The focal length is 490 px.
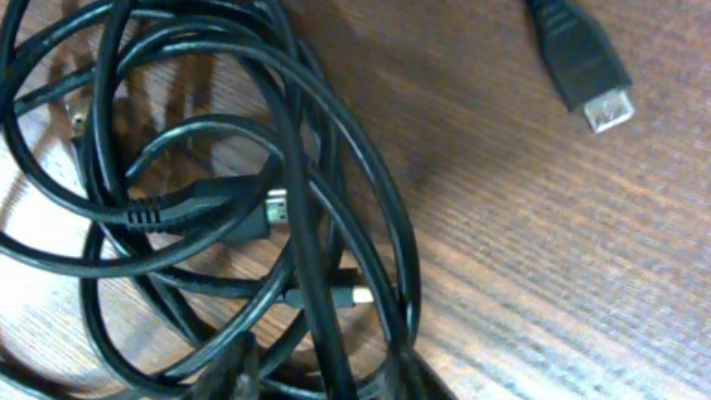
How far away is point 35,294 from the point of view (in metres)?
0.19

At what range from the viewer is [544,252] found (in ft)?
0.46

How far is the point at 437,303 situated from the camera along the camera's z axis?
148mm

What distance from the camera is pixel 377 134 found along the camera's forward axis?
0.15 m

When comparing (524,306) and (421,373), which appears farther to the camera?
(524,306)

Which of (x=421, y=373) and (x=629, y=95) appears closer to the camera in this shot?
(x=421, y=373)

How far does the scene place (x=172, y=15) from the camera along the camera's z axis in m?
0.15

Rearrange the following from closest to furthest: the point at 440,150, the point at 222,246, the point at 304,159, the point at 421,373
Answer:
the point at 421,373, the point at 304,159, the point at 440,150, the point at 222,246

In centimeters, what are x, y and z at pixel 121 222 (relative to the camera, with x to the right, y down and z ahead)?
(-7.3, 0.7, 14.6)

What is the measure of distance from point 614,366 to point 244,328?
103 millimetres

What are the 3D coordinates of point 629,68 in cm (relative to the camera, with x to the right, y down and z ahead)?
(7.2, -3.5, 13.2)

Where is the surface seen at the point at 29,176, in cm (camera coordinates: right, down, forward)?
(-10.9, -0.8, 15.4)

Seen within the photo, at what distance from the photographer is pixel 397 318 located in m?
0.13

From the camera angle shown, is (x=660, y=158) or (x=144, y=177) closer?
(x=660, y=158)

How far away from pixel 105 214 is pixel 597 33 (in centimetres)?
14.8

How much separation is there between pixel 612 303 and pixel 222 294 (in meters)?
0.11

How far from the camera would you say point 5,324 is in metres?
0.20

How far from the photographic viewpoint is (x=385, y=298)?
0.13 m

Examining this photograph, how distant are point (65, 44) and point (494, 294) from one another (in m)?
0.18

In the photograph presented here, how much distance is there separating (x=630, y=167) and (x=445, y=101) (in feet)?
0.17

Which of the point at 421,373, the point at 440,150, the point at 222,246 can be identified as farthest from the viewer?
the point at 222,246

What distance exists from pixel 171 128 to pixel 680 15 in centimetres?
14.6

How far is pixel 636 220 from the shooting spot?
5.26 inches
